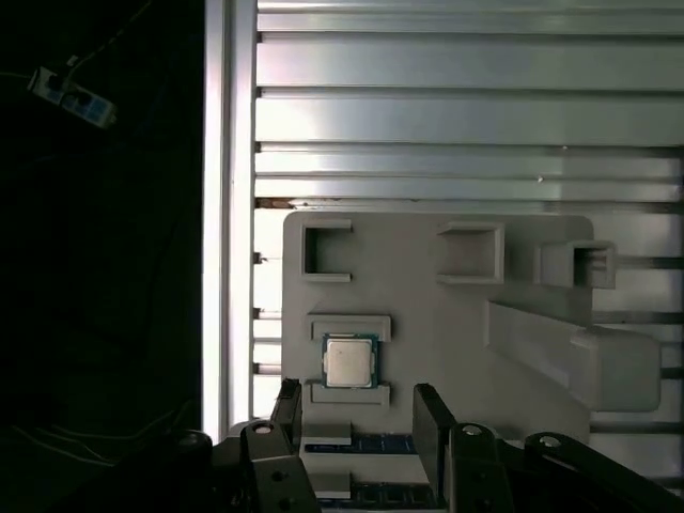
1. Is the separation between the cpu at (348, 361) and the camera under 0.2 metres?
no
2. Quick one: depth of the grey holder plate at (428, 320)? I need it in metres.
Estimated at 0.297 metres.
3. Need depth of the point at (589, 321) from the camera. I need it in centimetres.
That's 29.6 centimetres.
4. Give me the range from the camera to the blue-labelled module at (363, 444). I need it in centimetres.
28.5 centimetres.
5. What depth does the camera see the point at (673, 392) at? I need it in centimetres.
The camera is 29.9 centimetres from the point at (673, 392).
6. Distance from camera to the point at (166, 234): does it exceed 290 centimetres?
no
